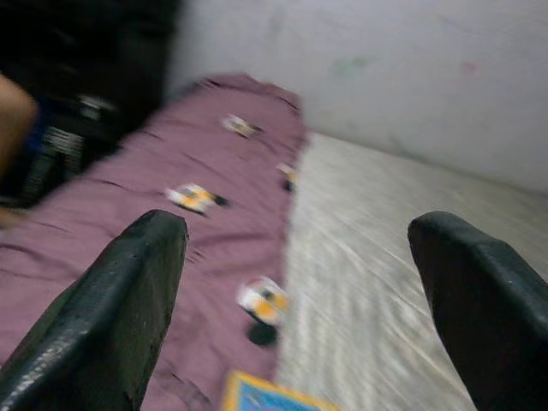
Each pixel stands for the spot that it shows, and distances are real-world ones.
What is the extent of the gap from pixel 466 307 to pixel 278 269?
0.58 metres

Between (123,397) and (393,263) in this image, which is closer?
(123,397)

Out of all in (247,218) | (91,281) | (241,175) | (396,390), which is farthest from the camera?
(241,175)

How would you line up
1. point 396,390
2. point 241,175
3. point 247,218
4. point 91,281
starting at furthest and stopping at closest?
point 241,175 > point 247,218 > point 396,390 > point 91,281

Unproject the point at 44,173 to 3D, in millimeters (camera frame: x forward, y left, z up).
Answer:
(1121, 744, 93)

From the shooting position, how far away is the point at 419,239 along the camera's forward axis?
0.324ft

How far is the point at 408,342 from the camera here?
59.4 centimetres

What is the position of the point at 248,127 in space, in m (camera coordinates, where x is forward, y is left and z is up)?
(1.177, 0.090, 0.252)

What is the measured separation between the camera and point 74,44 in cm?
101.1

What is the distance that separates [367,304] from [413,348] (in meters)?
0.10

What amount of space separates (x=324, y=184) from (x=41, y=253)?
0.72 metres

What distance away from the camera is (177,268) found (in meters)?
0.10

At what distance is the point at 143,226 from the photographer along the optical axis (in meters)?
0.08

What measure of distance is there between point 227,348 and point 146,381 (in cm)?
43.3

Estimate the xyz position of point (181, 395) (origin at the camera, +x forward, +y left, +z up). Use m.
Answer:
(0.382, 0.103, -0.211)

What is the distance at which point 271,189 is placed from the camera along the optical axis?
0.88 meters

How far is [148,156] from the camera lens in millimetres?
892

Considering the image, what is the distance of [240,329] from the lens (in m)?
0.51

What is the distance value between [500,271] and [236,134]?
1081mm

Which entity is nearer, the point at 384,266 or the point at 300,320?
the point at 300,320

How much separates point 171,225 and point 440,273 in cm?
6.9

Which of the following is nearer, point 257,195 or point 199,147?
point 257,195

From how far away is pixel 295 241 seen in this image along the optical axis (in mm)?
762
